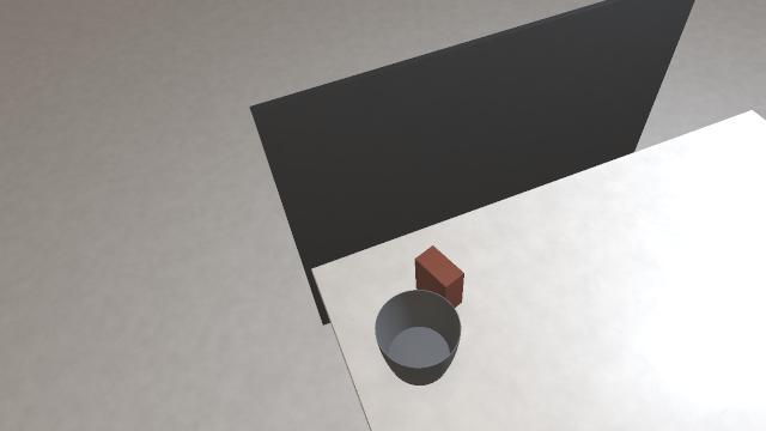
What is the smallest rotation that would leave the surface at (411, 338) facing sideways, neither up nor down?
90 deg
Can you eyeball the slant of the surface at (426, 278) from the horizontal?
89 deg
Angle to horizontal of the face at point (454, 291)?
90 deg
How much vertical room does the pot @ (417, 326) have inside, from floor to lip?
12.2 cm
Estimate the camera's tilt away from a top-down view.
39 deg
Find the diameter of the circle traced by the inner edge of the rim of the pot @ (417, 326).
16.0 cm
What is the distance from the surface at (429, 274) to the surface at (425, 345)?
14.9 cm
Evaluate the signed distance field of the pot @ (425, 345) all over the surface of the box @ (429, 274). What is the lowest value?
2.7 cm
